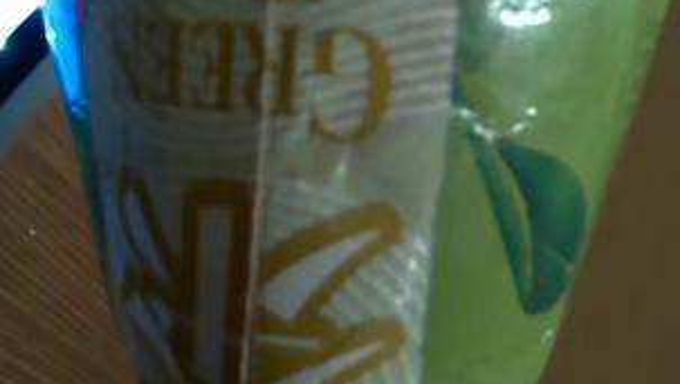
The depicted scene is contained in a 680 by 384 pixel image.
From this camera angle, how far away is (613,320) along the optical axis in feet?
1.23

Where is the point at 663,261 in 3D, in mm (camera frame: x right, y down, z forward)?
(139, 30, 320)

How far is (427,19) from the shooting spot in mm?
51

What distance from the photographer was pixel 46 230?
20.0 centimetres

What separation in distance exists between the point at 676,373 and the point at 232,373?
0.40 m

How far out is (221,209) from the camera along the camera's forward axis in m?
0.05

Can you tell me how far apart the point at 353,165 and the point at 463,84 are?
0.033ft

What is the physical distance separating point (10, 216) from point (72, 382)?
0.178ft

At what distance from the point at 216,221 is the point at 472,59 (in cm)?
2.2

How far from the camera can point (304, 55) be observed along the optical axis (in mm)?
51

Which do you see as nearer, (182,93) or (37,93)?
(182,93)

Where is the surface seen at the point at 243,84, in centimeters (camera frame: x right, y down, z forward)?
(-0.7, -0.8, 5.1)

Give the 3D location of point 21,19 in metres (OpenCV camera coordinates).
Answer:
(-0.048, -0.026, 0.106)

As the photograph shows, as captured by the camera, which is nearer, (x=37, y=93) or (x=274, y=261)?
(x=274, y=261)

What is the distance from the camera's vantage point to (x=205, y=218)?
0.179 feet

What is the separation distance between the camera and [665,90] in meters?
0.24

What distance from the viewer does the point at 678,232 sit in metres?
0.30

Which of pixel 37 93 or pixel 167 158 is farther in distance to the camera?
pixel 37 93

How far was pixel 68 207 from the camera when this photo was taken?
207 mm
